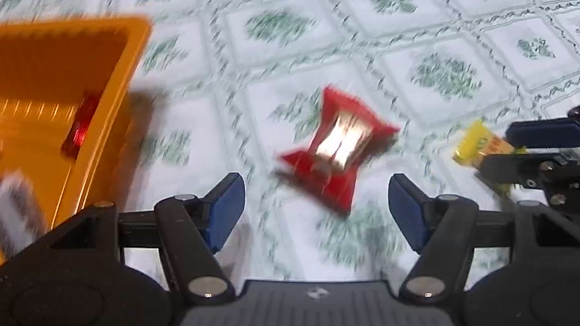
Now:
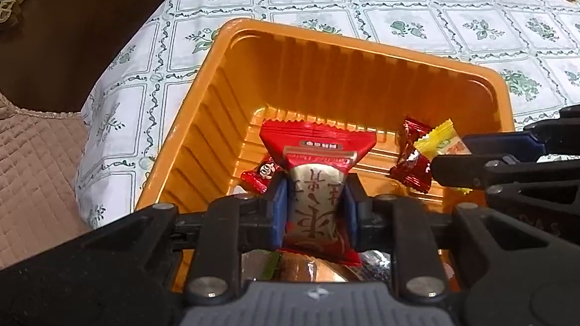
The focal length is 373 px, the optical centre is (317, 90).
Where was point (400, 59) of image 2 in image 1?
[46, 31]
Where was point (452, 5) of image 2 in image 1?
out of view
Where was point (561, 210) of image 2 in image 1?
on the gripper
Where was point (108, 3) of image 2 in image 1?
hidden
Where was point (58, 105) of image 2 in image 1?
hidden
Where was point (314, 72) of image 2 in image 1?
[6, 62]
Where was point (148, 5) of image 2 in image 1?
hidden
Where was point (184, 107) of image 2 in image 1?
out of view
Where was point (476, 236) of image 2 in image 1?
on the gripper
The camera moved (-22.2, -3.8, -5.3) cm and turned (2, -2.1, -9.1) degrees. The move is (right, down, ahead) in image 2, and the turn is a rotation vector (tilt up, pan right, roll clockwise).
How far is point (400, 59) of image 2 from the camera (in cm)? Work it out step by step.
Match in image 1: (46, 31)
Lens distortion: too large to triangulate
Depth by eye ~ 25.6 cm
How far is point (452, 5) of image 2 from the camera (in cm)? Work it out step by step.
Match in image 1: out of view, so can't triangulate
Depth by eye ~ 42.4 cm
